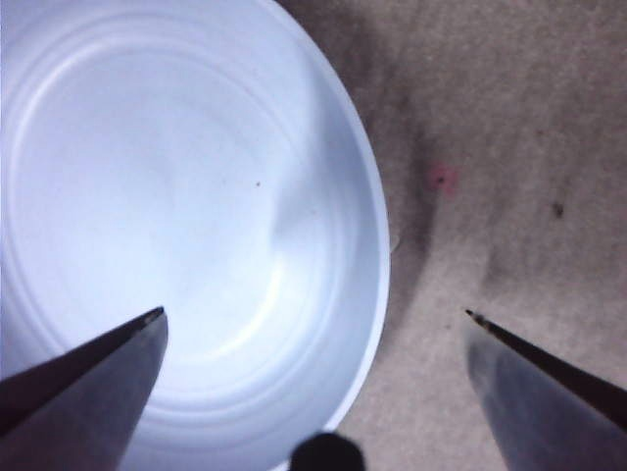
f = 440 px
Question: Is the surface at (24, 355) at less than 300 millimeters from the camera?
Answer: Yes

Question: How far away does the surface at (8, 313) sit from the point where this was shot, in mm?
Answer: Approx. 213 millimeters

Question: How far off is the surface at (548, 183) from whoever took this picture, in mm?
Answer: Approx. 142 millimeters

